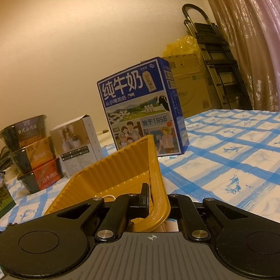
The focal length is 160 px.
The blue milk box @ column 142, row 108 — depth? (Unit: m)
Roughly 0.457 meters from the viewpoint.
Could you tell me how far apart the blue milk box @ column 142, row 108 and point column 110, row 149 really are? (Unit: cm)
Looks like 34.6 centimeters.
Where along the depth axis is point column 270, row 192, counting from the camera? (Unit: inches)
About 6.8 inches from the camera.
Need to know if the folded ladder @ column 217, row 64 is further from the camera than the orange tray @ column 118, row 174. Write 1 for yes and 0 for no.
1
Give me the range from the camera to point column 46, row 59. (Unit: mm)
1113 millimeters, roughly.
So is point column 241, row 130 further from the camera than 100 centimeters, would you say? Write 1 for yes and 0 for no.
0
